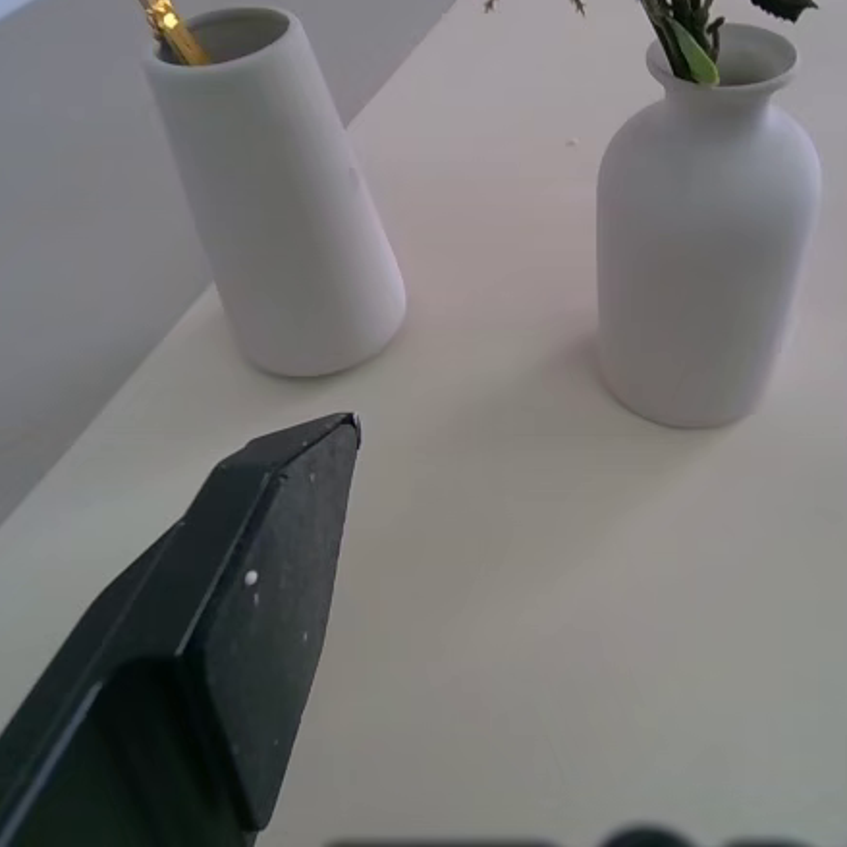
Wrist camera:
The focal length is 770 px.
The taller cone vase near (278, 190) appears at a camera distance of 27.9 cm.
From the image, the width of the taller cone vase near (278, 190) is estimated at 6.6 cm.
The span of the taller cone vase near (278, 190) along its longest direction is 14.7 cm.
